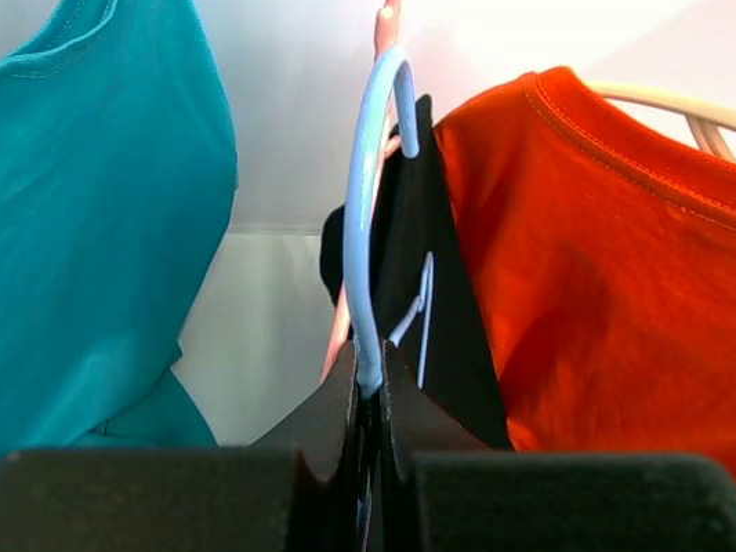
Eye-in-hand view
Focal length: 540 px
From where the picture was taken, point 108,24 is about 276 mm away.
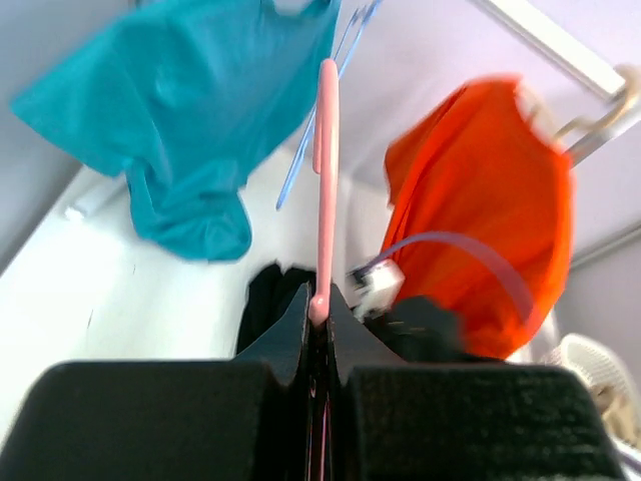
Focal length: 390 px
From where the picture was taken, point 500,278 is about 460 mm away.
